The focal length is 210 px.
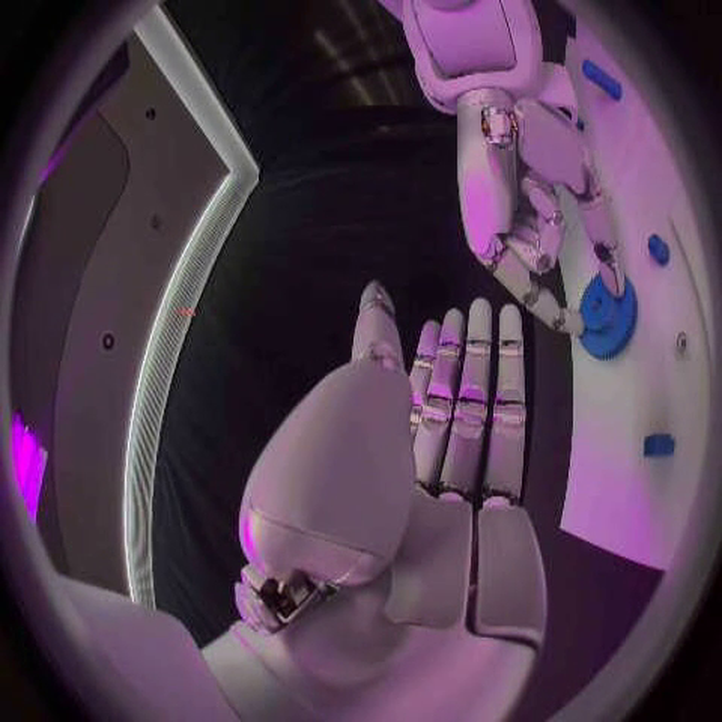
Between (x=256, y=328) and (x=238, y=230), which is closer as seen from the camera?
(x=256, y=328)

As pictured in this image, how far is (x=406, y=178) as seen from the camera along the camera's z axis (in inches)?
31.18

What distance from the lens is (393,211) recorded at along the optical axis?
0.749 metres

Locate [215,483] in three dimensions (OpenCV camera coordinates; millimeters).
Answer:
(-576, 379, 609)

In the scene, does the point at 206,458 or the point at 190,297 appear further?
the point at 190,297

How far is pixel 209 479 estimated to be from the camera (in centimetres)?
62.0

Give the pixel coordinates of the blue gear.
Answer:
(609, 316)

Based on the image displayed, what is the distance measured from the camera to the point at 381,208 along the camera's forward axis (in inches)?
30.32

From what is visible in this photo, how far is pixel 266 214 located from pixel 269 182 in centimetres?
37.7

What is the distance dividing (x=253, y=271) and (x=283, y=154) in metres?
0.888

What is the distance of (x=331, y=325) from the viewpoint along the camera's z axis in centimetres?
66.5

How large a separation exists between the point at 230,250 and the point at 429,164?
1180 millimetres

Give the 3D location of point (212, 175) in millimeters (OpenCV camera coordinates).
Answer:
(-1095, -1076, 979)

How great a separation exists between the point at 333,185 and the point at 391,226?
0.456 metres

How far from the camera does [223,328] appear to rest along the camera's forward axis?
2.702 feet

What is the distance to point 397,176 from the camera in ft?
2.657

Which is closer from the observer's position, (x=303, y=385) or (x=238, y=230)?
(x=303, y=385)

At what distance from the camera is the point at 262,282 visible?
0.830 m
